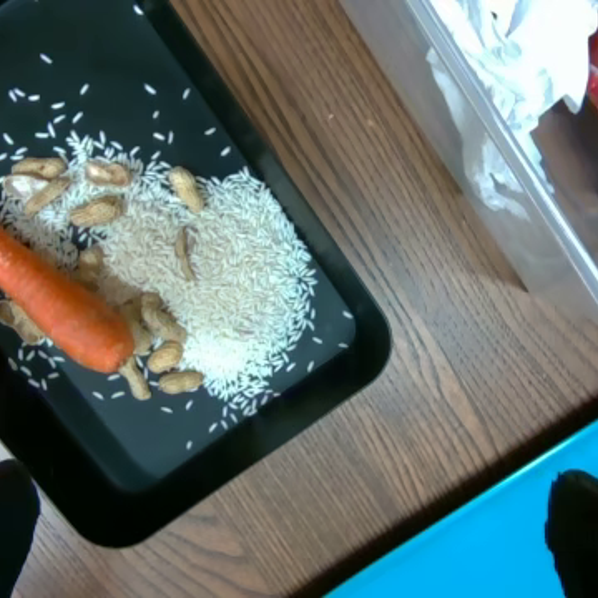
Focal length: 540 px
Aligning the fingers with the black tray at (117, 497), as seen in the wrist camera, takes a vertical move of 16.2 centimeters down.
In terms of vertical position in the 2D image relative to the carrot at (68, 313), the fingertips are further down.
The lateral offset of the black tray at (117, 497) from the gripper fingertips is 10.1 centimeters left.
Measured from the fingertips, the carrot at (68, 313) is 20.2 centimeters away.
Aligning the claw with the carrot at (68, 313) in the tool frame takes 11.0 centimeters left and 4.9 centimeters down.
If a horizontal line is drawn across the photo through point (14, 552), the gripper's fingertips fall above it.
